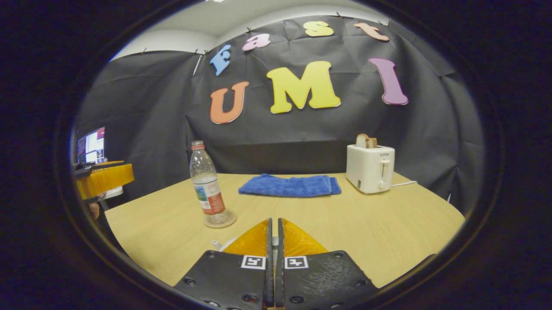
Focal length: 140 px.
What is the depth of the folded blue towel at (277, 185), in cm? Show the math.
Actual span ≈ 37.6 cm
Edges: (243, 185), (340, 187)
Span in the image = √((340 − 243)² + (187 − 185)²) = 97 px
Distance from the camera = focal length × actual span ÷ span in the image = 140 × 37.6 ÷ 97 = 54.3 cm
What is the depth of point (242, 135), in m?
0.801
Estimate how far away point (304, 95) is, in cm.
61.8
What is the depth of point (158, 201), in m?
0.457
